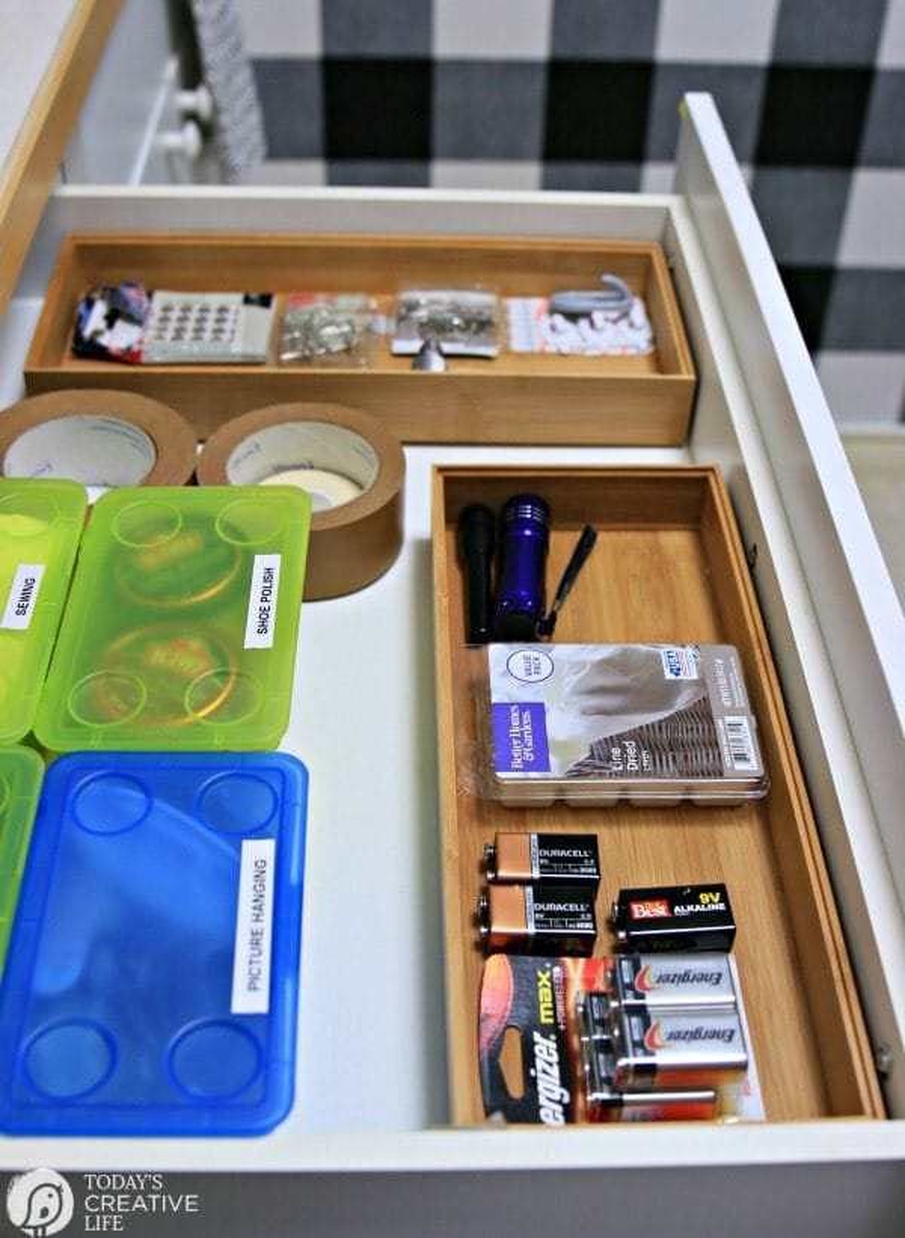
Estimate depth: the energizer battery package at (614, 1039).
Roughly 742 mm.
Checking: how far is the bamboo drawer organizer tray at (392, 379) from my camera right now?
Roughly 982 mm.
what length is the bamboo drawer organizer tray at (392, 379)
Roughly 353 mm.
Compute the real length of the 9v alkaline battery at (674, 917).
Roughly 50 mm.
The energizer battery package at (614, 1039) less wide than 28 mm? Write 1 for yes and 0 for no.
0
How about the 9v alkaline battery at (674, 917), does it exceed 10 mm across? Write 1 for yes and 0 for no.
1
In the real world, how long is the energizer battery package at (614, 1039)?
Roughly 107 mm.
